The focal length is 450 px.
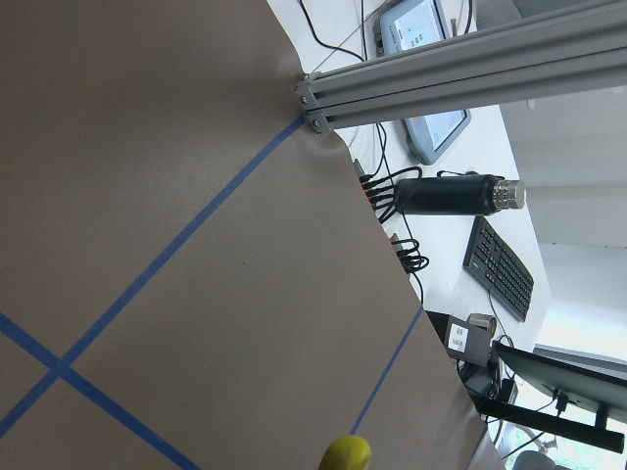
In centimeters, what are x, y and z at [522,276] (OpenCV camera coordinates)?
(62.1, 11.8, 134.9)

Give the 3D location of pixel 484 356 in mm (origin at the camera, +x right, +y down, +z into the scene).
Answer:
(396, 278, 1053)

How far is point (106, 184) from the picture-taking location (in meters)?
0.390

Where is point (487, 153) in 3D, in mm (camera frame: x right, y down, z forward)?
(443, -213, 1159)

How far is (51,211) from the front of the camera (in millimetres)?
360

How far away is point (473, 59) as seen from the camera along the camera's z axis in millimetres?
400

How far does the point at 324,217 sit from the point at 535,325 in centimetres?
120.2

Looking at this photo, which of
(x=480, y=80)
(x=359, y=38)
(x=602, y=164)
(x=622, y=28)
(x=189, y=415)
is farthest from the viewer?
(x=602, y=164)

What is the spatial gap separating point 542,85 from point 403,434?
1.931 feet

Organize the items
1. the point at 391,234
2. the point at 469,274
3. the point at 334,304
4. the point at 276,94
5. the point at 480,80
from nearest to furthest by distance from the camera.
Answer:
the point at 480,80 < the point at 276,94 < the point at 334,304 < the point at 391,234 < the point at 469,274

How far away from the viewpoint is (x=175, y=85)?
0.430 meters

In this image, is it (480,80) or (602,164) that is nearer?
(480,80)

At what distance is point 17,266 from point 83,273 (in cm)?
4.9

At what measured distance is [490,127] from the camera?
1.165 metres

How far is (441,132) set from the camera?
93.4 cm

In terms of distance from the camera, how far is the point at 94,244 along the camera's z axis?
385 millimetres

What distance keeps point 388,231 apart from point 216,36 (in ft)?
1.636

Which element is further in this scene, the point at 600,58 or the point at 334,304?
the point at 334,304

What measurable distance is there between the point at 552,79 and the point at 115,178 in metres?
0.377

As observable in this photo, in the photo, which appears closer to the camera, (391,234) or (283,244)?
(283,244)

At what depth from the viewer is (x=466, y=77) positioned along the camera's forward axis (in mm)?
411

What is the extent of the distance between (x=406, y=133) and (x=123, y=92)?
24.01 inches

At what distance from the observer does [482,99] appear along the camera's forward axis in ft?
1.363
